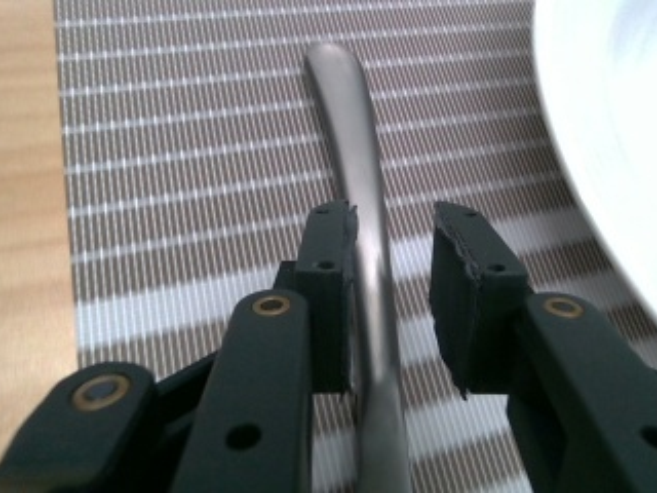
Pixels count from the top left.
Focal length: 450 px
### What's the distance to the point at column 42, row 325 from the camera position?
~11 cm

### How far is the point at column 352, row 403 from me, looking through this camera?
~10 cm

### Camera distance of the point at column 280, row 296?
~8 cm

